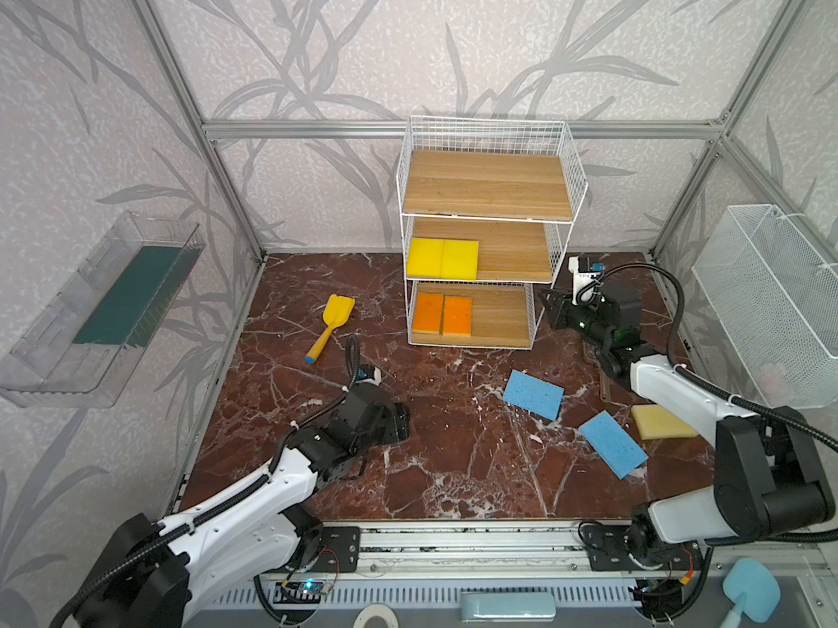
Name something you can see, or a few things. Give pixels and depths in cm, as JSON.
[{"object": "beige orange scrub sponge", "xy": [426, 316], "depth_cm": 106.0}, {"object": "yellow toy shovel", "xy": [336, 313], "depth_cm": 109.0}]
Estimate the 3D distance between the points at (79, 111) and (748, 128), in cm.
128.3
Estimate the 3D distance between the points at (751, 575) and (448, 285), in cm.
83.0
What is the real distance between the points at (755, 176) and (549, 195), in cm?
47.3
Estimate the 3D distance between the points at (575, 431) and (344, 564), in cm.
51.8
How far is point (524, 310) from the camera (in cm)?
110.4
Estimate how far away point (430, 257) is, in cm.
84.1
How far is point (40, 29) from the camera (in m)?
0.599
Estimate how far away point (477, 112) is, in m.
0.960
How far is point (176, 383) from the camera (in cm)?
91.0
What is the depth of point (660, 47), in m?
0.858
